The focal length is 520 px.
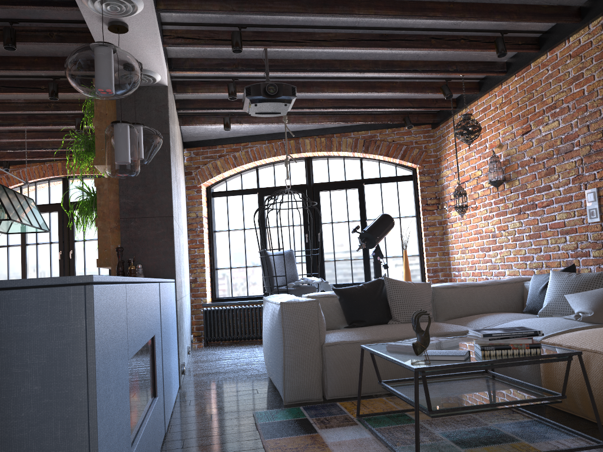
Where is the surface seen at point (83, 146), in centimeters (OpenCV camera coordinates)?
(-185, -70, 442)

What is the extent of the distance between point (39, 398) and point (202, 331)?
589cm

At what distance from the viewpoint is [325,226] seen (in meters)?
44.9

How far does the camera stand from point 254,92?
405 cm

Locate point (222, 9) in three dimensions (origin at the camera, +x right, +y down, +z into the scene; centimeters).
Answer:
(-53, -148, 351)

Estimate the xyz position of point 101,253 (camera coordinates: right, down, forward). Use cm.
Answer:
(-160, 19, 418)

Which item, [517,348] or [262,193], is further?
[262,193]

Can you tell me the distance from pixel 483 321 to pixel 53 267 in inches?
1662

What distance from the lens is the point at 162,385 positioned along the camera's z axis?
2.79 metres

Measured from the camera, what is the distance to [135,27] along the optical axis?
326 centimetres

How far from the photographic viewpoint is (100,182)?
4234 mm

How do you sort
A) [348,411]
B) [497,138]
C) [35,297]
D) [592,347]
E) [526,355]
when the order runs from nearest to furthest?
[35,297]
[526,355]
[592,347]
[348,411]
[497,138]

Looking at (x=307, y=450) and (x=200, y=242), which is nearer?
(x=307, y=450)

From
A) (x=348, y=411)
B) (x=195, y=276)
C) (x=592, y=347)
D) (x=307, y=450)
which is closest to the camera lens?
(x=307, y=450)

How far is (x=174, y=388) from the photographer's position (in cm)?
350

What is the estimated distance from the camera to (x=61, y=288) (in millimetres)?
1202

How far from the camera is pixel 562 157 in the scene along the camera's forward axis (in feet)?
14.3

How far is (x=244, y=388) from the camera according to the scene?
3.87m

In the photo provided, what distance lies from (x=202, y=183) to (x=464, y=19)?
13.8ft

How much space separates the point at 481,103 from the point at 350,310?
2.96 m

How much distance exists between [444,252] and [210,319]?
3113 mm

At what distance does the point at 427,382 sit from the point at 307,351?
839mm

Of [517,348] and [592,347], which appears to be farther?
[592,347]
